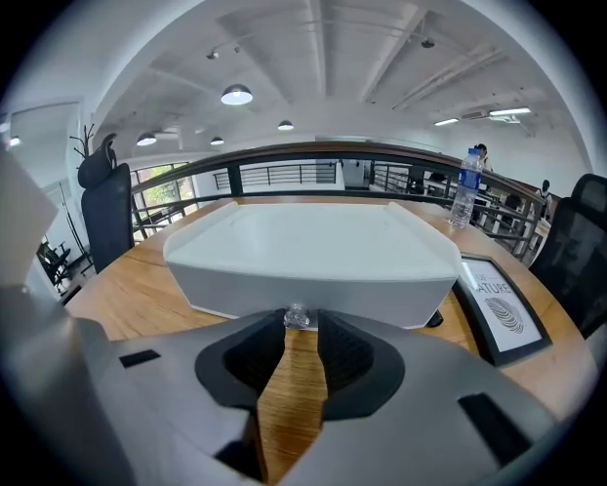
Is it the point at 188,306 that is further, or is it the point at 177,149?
the point at 177,149

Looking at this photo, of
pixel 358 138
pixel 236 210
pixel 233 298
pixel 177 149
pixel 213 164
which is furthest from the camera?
pixel 358 138

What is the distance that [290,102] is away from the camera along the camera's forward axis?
389.8 centimetres

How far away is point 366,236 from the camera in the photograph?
0.422ft

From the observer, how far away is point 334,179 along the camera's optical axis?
5714 millimetres

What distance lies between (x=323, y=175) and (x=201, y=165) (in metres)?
5.702

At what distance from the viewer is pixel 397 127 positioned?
3843 millimetres

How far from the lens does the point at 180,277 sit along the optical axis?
0.120m

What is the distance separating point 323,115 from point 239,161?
5506mm

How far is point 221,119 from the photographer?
400.9 cm

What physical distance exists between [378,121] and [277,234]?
250.06 inches

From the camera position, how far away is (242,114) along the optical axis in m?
4.178

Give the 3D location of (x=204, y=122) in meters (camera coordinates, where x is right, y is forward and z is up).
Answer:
(-3.416, 3.580, 4.151)

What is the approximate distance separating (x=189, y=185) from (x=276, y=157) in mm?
6236

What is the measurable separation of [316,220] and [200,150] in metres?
6.632

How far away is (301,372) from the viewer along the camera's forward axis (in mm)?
91

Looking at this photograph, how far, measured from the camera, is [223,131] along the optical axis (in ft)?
14.682

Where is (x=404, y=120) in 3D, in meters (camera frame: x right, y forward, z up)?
(3.459, 3.503, 4.147)

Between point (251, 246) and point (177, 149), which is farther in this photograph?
point (177, 149)

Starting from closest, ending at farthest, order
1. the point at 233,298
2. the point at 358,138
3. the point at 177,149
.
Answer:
the point at 233,298
the point at 177,149
the point at 358,138

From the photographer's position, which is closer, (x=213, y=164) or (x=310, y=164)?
(x=213, y=164)

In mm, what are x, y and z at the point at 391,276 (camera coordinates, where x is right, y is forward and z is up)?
(66, 99, -25)

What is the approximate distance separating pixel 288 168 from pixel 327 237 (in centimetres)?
640.0
